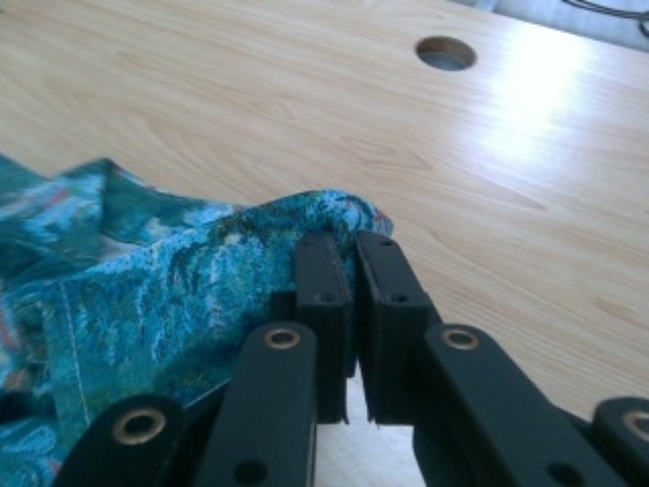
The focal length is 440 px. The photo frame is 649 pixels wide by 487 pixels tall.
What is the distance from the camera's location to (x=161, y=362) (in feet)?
0.370

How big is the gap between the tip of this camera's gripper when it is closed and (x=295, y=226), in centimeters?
2.0

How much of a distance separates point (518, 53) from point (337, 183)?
21.7 cm

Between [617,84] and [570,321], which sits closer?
[570,321]

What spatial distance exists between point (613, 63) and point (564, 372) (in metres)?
0.287

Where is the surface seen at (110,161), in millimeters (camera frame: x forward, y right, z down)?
(264, -132, -51)

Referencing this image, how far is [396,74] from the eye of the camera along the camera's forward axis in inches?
13.44

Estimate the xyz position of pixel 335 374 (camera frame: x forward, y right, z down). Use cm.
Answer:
(8.1, 0.2, 2.4)

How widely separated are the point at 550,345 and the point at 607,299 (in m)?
0.047

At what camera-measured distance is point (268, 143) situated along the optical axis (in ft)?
0.945

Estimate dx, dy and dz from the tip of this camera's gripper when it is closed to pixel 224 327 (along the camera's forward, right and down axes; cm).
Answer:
(0.1, -3.0, 1.3)

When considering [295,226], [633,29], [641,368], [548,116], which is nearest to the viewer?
[295,226]

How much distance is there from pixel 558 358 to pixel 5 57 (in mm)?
421

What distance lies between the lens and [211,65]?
332 mm

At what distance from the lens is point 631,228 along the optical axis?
10.54 inches

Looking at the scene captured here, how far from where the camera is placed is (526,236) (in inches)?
10.18

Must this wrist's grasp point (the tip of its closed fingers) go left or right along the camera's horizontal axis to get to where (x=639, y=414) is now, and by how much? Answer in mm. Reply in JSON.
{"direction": "right", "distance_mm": 38}

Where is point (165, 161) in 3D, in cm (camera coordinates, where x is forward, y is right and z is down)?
(27.2, -10.0, -5.2)

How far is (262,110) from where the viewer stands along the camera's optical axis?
0.306 meters

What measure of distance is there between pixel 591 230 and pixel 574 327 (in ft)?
0.229

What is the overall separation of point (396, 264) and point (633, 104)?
0.346 m

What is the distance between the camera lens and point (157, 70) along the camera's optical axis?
32.5 cm

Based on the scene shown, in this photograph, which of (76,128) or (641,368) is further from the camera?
(76,128)

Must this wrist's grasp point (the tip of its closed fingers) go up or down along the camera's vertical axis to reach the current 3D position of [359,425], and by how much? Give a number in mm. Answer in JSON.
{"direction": "down", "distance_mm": 71}

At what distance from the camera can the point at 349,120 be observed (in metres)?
0.307

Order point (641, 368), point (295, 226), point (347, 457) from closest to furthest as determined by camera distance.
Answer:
point (295, 226), point (347, 457), point (641, 368)

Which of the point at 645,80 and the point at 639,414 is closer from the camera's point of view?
the point at 639,414
